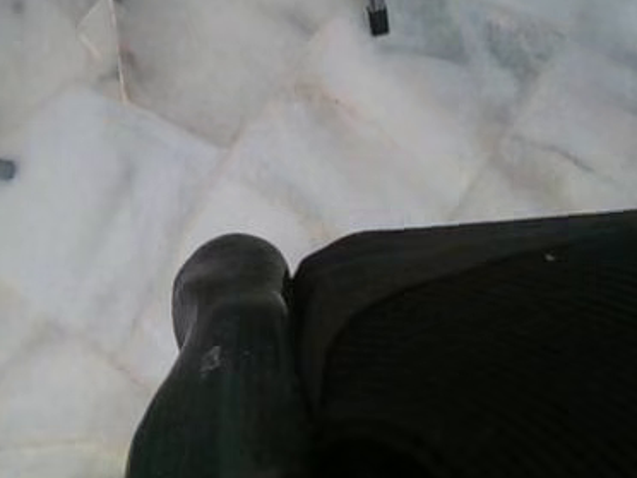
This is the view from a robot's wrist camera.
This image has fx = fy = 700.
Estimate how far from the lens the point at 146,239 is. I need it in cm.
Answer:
Depth: 81.5 centimetres.
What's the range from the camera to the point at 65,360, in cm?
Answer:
The depth is 77.2 centimetres.
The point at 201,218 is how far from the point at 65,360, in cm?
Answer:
I get 22.5 centimetres.
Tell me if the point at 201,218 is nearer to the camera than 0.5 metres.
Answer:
no
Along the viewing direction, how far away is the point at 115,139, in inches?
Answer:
34.2 inches from the camera.
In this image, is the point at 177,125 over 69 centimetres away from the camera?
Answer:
yes
